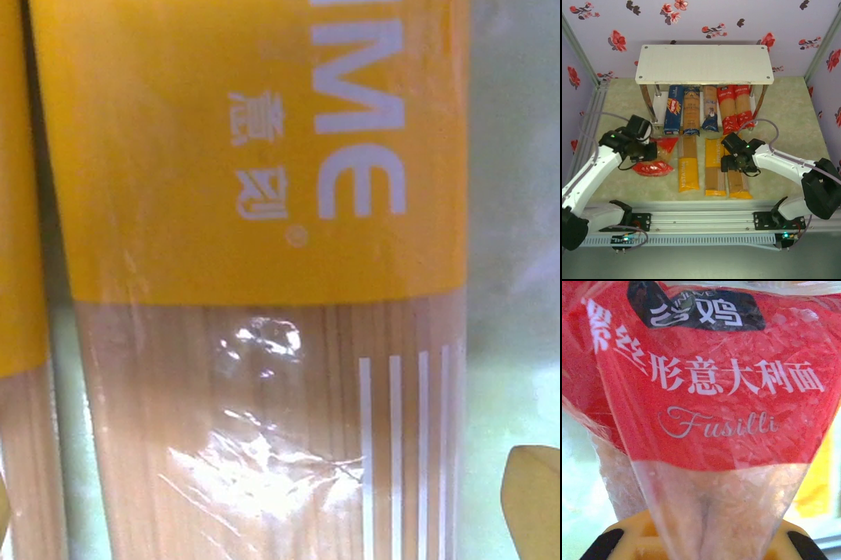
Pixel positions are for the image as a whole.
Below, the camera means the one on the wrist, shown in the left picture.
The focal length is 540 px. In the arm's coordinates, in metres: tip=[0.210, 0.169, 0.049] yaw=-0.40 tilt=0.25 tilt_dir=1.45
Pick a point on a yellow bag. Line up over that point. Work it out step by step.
Yellow bag: pixel (251, 143)
Spot straight below the gripper: (256, 441)
Gap right in the image ≈ 0.001 m
Gap up in the image ≈ 0.057 m
Image right, in the arm's axes = (cos(yaw), sin(yaw)) = (cos(-0.40), sin(-0.40)) = (0.921, -0.389)
Image up, in the arm's axes = (-sin(yaw), cos(yaw)) = (0.389, 0.921)
Move = gap right * image right + gap up * image up = 0.001 * (0.921, -0.389) + 0.057 * (0.389, 0.921) = (0.023, 0.052) m
New position = tip + move = (0.210, 0.169) + (0.023, 0.052) = (0.233, 0.221) m
Length of the move = sqrt(0.023^2 + 0.052^2) = 0.057 m
Already lined up (within 0.02 m)? 0.057 >= 0.02, so no
